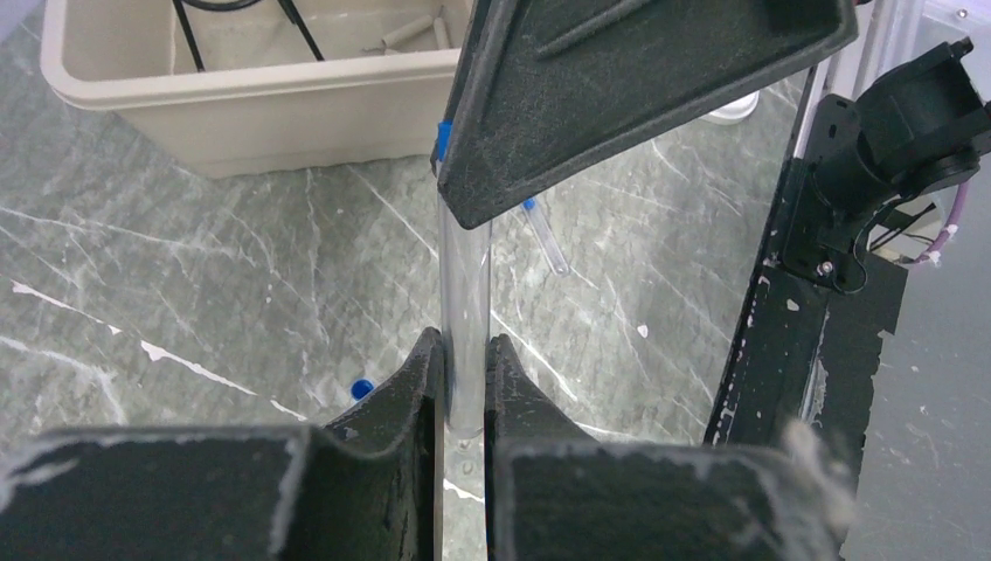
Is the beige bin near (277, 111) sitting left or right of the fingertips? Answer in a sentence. The lateral correction needed for the beige bin is to the left.
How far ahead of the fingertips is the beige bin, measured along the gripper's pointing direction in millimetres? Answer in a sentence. The fingertips would draw even with the beige bin after a forward move of 217 mm.
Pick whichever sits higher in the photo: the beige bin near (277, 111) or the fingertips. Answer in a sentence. In the photo, the beige bin near (277, 111) appears higher than the fingertips.
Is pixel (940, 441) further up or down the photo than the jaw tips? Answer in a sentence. Pixel (940, 441) is further down in the photo.
